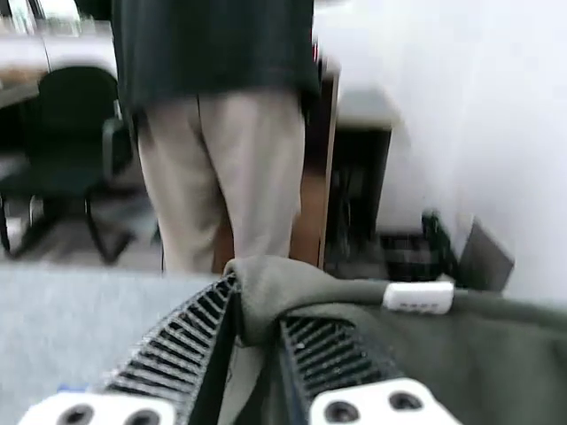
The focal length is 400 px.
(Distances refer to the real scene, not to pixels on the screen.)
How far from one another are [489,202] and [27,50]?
5.769ft

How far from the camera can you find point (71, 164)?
1.586 meters

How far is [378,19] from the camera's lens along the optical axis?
128.6 centimetres

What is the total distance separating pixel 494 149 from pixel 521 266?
1.096ft

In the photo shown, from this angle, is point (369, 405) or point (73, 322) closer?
point (369, 405)

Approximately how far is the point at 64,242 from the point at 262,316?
185.0 centimetres

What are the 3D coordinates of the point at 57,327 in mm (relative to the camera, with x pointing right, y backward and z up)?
(-306, -574, -169)

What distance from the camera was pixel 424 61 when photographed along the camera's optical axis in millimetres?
1292

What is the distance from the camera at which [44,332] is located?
1.855 feet

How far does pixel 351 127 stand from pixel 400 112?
214mm

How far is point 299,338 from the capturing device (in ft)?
0.314

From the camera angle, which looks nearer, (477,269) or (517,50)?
(517,50)

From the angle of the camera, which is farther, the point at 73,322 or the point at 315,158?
the point at 315,158

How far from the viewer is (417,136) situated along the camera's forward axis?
1.395 meters

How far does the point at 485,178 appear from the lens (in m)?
1.207

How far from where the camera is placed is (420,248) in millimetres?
1538

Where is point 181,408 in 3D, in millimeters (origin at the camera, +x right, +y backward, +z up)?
(-17, -74, -37)

